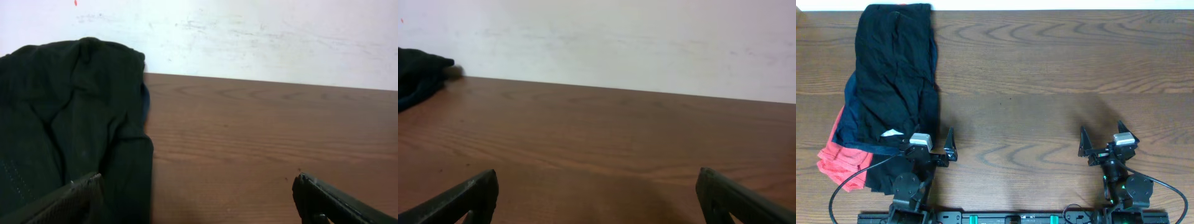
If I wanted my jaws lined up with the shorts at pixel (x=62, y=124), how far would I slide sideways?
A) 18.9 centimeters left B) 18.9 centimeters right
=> A) 18.9 centimeters left
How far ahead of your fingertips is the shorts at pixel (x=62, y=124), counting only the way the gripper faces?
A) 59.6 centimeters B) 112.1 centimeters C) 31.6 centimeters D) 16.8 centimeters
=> D) 16.8 centimeters
